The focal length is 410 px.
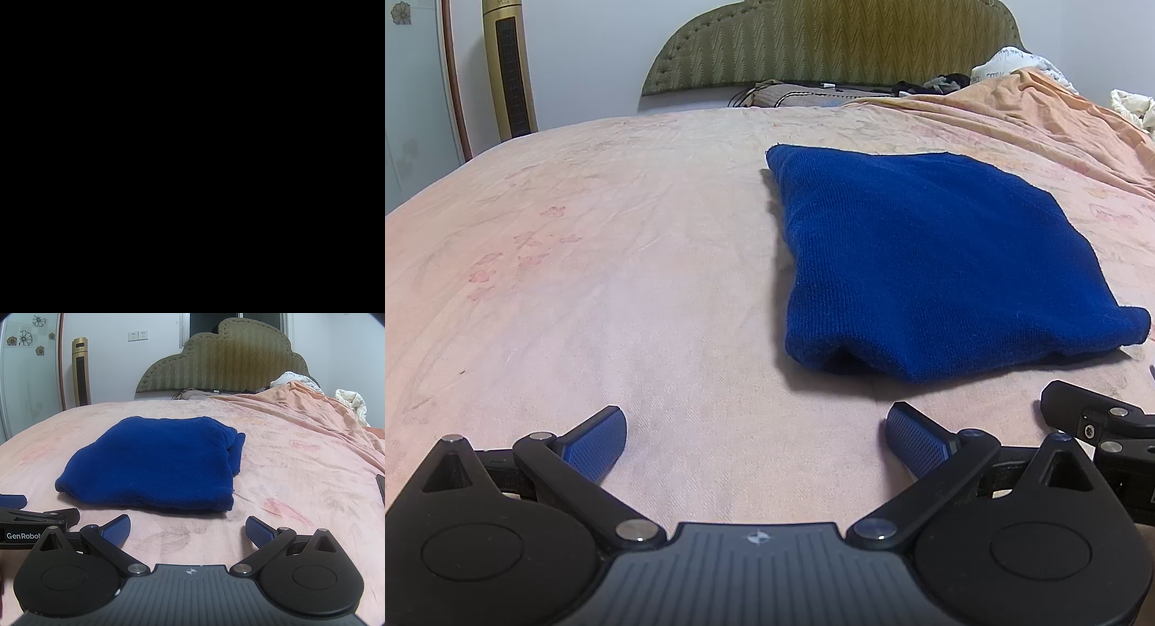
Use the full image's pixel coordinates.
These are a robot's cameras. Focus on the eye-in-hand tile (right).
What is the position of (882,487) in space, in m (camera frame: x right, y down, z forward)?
(0.036, 0.054, 0.115)

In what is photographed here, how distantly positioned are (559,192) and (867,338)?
352 mm

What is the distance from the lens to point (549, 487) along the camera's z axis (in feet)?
0.222

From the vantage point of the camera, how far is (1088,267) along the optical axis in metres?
0.179

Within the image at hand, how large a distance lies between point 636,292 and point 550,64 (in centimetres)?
150.9

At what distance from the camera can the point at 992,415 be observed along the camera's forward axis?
139 mm

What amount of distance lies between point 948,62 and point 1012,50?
0.950 meters

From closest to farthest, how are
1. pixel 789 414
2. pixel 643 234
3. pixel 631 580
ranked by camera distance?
1. pixel 631 580
2. pixel 789 414
3. pixel 643 234

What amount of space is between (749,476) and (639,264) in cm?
15.1

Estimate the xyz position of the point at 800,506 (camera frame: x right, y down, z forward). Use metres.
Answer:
(0.009, 0.058, 0.111)

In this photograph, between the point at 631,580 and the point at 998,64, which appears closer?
the point at 631,580

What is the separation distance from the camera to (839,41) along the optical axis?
4.487ft

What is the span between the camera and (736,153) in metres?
0.441

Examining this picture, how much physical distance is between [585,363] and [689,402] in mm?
54

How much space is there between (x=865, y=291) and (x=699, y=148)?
1.265 feet

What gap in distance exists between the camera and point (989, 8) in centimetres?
137.1

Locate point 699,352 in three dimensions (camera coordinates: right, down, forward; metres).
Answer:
(-0.029, 0.016, 0.165)

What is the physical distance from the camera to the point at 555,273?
0.732ft

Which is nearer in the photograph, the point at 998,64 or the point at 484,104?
the point at 998,64

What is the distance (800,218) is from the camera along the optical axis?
204 millimetres

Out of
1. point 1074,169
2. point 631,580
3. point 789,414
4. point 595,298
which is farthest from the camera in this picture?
point 1074,169

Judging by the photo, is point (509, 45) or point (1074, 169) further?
point (509, 45)

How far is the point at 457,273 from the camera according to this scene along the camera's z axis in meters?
0.239
